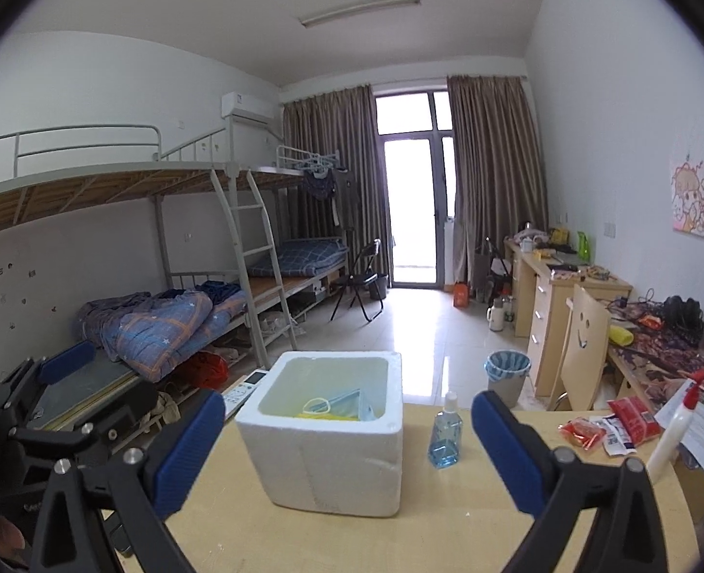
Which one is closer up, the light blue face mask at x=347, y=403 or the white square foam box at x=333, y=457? That would be the white square foam box.
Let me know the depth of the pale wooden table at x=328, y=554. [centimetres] It's roughly 24.3 cm from the lens.
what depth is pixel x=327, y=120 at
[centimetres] It's about 349.6 cm away.
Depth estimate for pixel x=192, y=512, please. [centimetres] Somewhere near 28.5 cm.
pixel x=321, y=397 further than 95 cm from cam no
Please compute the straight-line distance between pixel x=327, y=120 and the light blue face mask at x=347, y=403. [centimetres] Somewhere around 389.6 cm.
